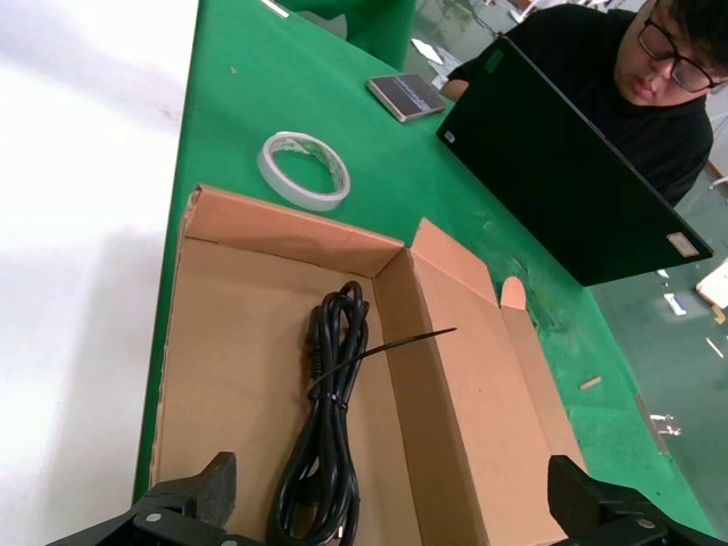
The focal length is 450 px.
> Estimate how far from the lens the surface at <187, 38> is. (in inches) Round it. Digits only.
18
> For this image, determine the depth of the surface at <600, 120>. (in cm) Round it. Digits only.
76
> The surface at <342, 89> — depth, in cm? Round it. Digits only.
58
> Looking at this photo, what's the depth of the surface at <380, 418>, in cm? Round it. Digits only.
34
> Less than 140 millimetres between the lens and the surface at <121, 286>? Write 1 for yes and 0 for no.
0
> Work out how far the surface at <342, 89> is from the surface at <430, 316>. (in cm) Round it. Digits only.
37
